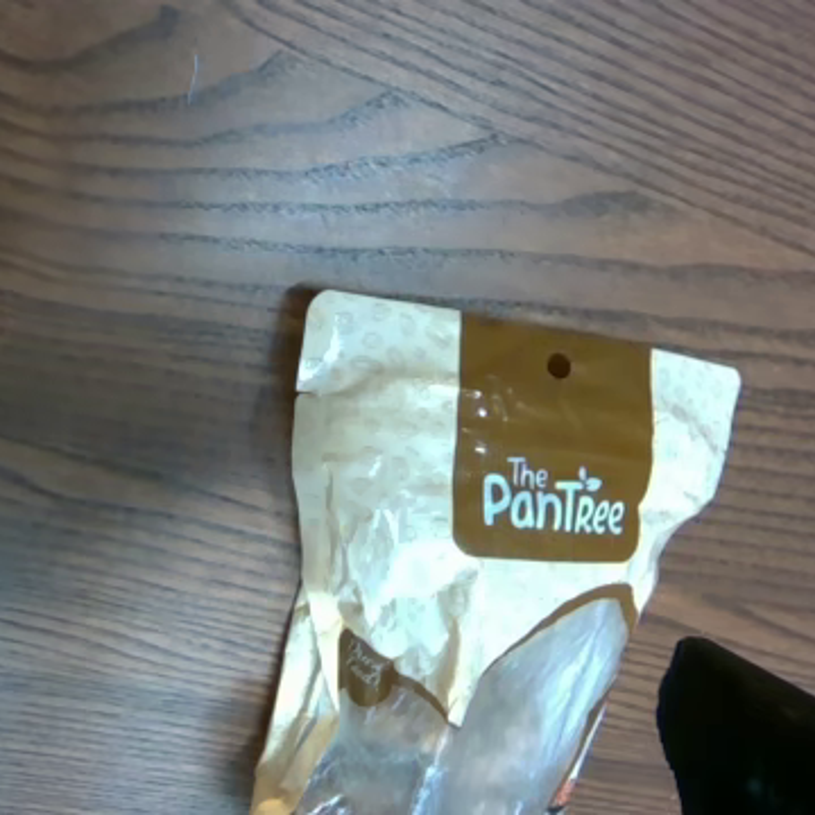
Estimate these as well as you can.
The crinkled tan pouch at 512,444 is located 12.2 centimetres from the end effector's fingertips.
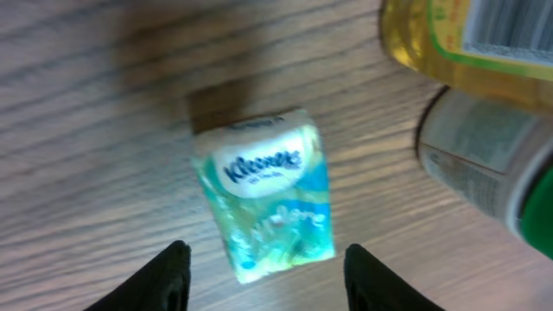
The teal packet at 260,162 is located 3.4 centimetres from the end effector's fingertips.
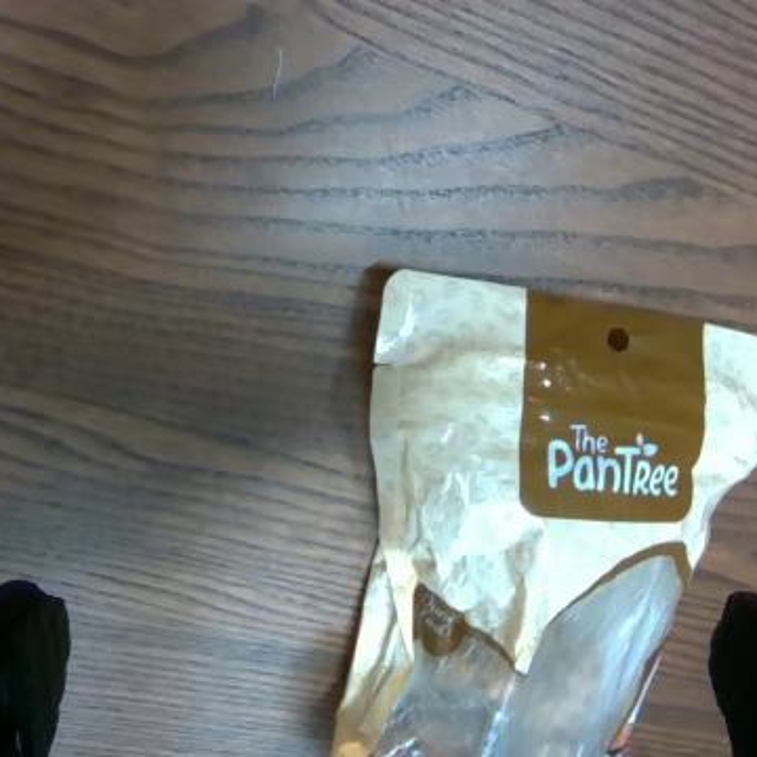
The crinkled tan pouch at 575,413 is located 12.2 centimetres from the end effector's fingertips.
